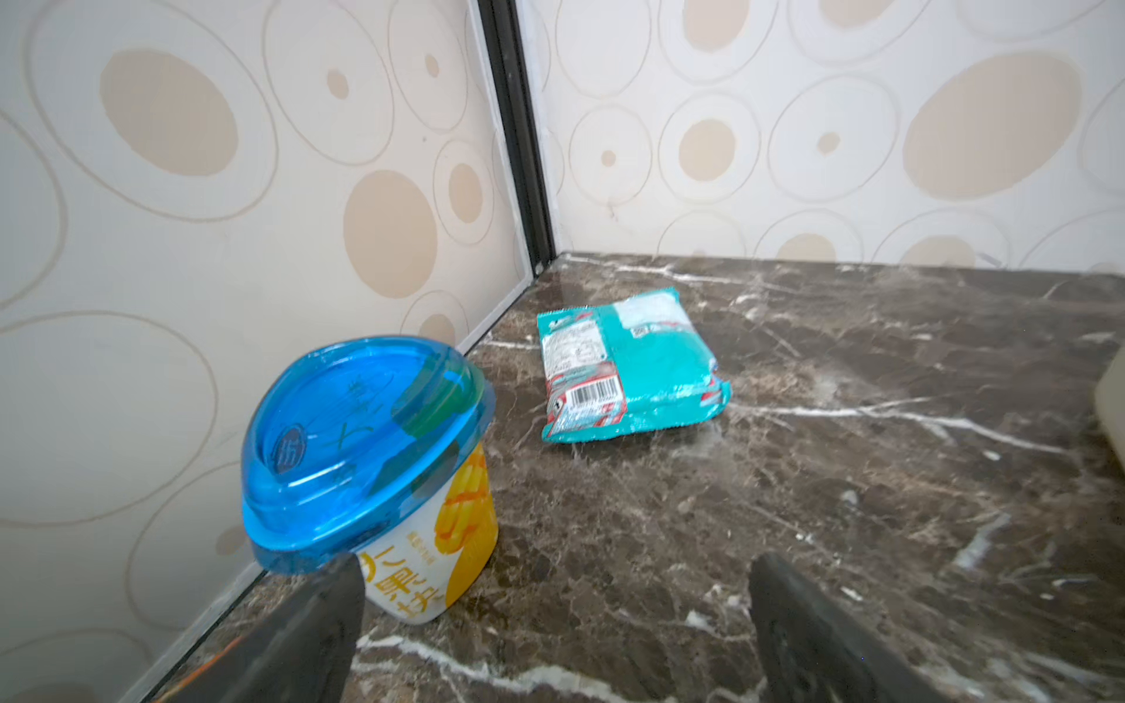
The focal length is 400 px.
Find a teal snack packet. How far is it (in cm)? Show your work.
Location: (630, 364)
Edge pixels: (547, 378), (710, 351)
Apparent size = √((710 - 547)² + (378 - 351)²) = 165 px
Real size ≈ 11.7 cm
Depth = focal length · real size / apparent size = 400 · 11.7 / 165 = 28.4 cm
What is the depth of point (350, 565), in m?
0.088
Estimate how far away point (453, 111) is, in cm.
41.0
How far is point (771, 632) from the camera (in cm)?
8.7
